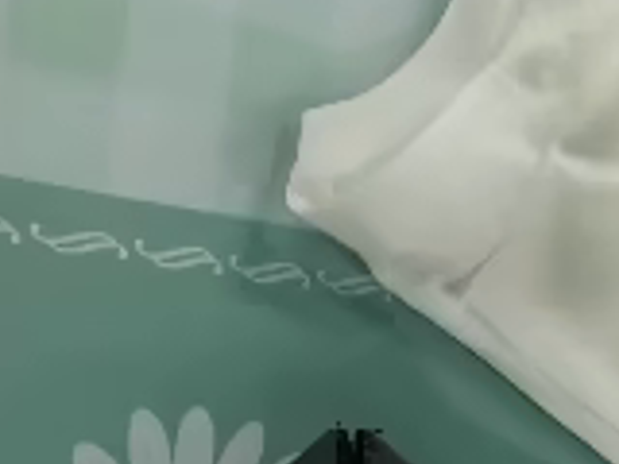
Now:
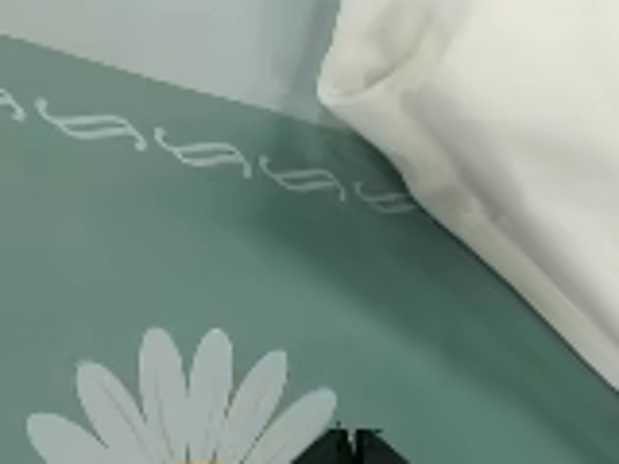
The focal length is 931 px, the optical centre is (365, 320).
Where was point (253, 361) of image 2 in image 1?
[232, 431]
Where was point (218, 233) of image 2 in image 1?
[194, 325]
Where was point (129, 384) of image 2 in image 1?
[121, 461]
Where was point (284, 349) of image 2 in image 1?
[260, 421]
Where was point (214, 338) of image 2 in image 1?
[196, 415]
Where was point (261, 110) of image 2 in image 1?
[228, 214]
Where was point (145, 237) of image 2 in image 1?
[129, 333]
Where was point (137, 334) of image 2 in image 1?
[125, 416]
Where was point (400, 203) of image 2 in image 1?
[362, 285]
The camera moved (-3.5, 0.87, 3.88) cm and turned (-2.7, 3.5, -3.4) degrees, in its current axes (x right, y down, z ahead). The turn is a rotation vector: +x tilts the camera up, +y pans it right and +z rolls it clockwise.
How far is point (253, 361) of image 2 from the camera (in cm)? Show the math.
In image 1: (232, 431)
Lens distortion: small
With the camera's turn undone = (232, 431) rotated by (2.7, -3.5, 3.4) degrees = (169, 378)
Disparity in x = 169 − 253 = -84 px
Pixels from centre = 169 − 365 = -196 px
Depth = (focal length × move right − pixels from centre × move ahead) ÷ disparity = (931 × (-3.5) − (-196) × 3.88) ÷ (-84) = (-3258.5 − (-760.48)) ÷ (-84) = -2498.02 ÷ (-84) = 29.7 cm
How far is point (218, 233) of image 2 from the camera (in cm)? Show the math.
In image 1: (194, 325)
Lens distortion: small
With the camera's turn undone = (194, 325) rotated by (2.7, -3.5, 3.4) degrees = (136, 269)
Disparity in x = 136 − 218 = -82 px
Pixels from centre = 136 − 365 = -229 px
Depth = (focal length × move right − pixels from centre × move ahead) ÷ disparity = (931 × (-3.5) − (-229) × 3.88) ÷ (-82) = (-3258.5 − (-888.52)) ÷ (-82) = -2369.98 ÷ (-82) = 28.9 cm
